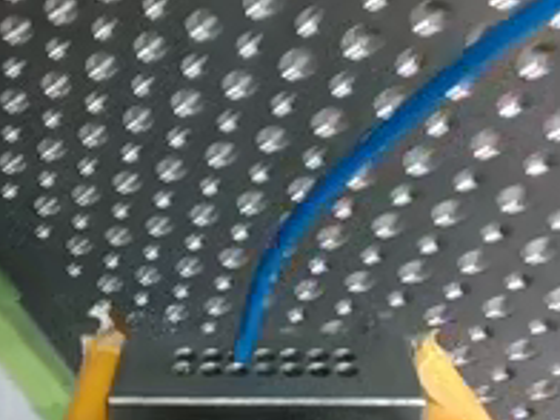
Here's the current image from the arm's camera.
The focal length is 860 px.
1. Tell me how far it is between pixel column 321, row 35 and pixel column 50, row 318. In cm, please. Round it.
19 centimetres
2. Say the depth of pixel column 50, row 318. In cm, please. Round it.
36 centimetres
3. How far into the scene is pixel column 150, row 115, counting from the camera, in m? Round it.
0.27 metres
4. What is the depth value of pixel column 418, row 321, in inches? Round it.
11 inches
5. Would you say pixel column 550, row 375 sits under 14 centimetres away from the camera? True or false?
false
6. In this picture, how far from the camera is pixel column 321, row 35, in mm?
232 millimetres
